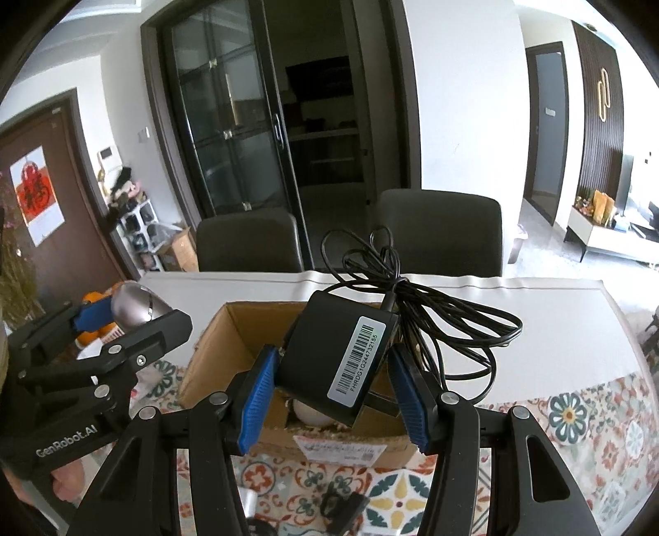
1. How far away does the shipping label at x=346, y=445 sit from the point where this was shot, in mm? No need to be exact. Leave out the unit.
173
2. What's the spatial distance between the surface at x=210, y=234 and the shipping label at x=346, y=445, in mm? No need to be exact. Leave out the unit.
702
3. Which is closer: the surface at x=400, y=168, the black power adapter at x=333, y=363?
black power adapter at x=333, y=363
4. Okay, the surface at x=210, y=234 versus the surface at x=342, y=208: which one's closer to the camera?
surface at x=210, y=234
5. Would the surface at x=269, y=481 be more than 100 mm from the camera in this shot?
yes
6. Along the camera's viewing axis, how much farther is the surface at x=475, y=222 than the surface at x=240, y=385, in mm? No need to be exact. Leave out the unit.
514
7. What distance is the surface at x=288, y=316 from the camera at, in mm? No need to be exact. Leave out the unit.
295
